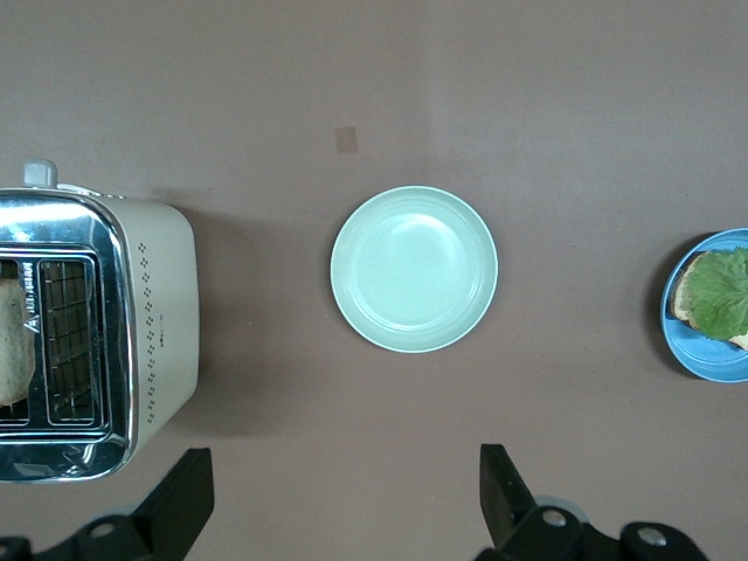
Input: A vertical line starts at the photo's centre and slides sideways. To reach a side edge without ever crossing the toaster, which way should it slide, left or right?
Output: Right.
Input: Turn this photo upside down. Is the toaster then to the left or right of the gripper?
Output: Right.
